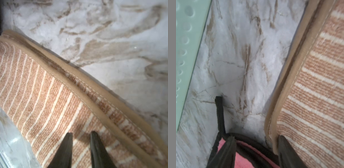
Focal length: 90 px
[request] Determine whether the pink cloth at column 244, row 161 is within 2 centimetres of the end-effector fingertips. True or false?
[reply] False
